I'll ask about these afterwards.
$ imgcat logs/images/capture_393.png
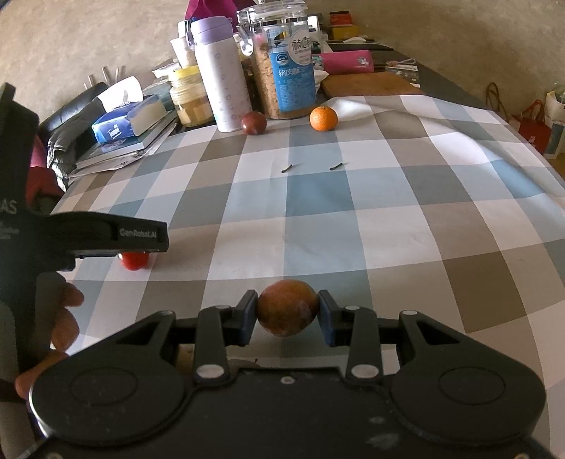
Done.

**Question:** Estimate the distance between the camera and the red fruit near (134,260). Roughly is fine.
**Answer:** Around 22 centimeters.

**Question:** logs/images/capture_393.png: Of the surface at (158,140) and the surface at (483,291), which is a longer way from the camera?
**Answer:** The surface at (158,140).

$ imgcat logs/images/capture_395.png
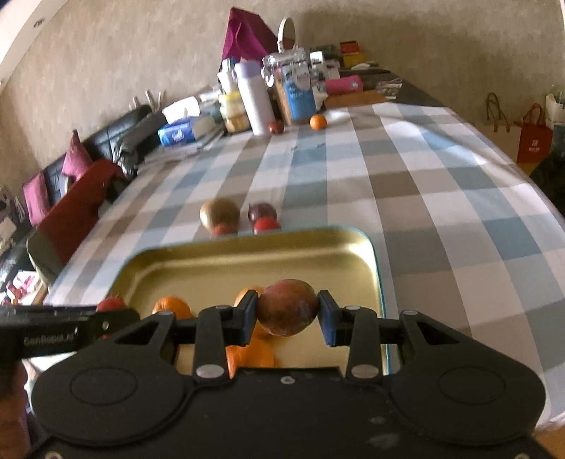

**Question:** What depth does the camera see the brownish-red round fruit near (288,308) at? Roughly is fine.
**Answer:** Around 12 centimeters.

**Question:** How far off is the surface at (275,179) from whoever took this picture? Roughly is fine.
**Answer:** Around 44 centimeters.

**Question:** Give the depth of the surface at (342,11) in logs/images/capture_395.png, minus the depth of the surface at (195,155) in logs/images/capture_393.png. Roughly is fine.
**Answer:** 82 centimeters.

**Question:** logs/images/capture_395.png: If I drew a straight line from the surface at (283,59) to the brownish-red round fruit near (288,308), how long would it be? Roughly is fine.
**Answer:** Around 59 centimeters.

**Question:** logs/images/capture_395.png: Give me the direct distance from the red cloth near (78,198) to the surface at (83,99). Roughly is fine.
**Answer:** Around 206 centimeters.

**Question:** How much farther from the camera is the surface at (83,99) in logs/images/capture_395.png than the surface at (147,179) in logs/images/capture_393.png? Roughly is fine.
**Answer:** 130 centimeters.

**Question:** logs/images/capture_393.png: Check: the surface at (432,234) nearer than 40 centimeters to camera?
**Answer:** Yep.

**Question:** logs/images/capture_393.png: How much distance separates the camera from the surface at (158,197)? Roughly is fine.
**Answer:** Around 31 centimeters.

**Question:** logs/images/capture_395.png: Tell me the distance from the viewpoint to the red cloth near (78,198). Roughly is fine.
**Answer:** Around 57 centimeters.

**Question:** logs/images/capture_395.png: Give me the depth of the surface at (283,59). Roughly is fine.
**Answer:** Around 52 centimeters.

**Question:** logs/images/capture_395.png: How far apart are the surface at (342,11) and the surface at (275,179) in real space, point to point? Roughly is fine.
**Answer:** Around 153 centimeters.

